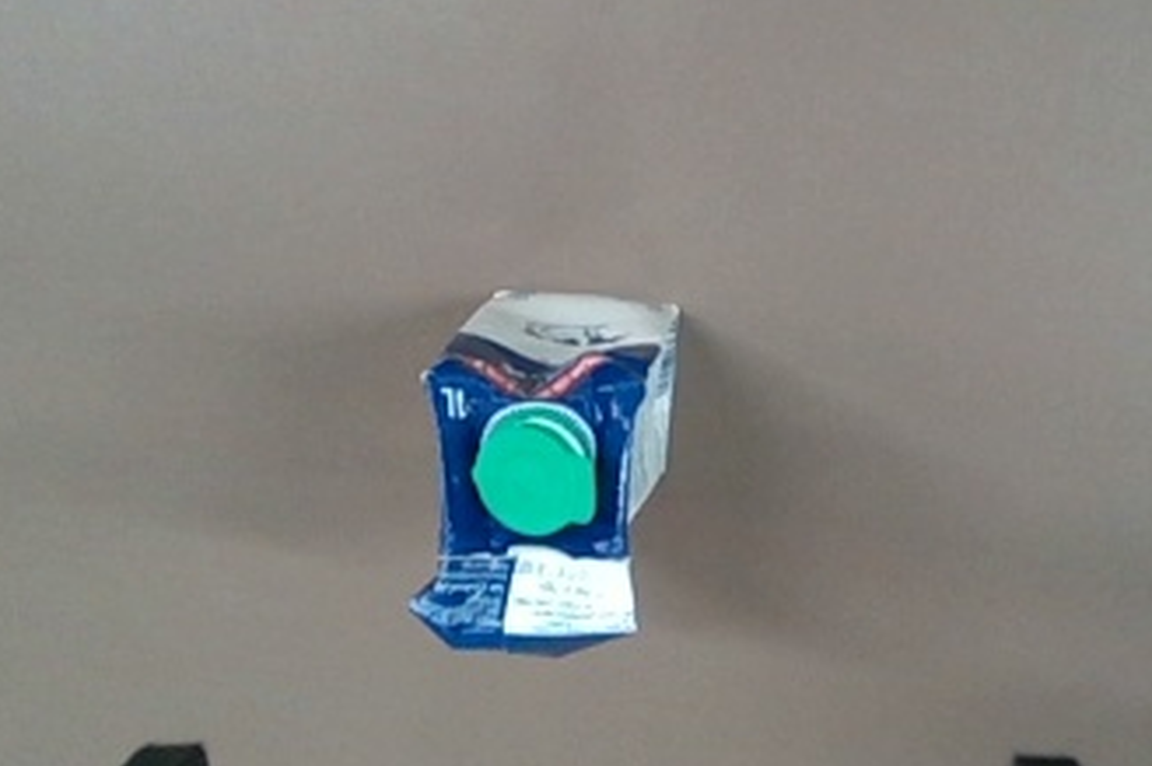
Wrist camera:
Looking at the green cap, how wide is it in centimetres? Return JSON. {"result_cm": 3.0}
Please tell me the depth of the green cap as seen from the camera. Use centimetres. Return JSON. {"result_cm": 33.6}
